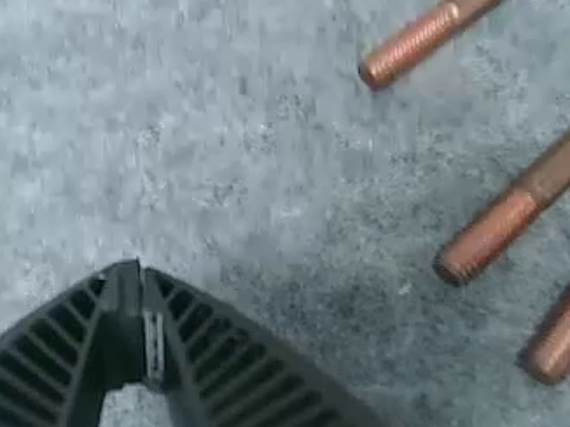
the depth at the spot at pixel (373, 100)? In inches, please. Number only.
8.4

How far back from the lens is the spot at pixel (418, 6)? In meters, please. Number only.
0.227

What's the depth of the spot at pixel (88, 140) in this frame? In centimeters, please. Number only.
20.2

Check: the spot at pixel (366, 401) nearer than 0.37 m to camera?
Yes

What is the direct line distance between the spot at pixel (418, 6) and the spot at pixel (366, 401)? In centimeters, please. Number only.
11.3

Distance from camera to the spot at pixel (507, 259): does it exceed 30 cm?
No

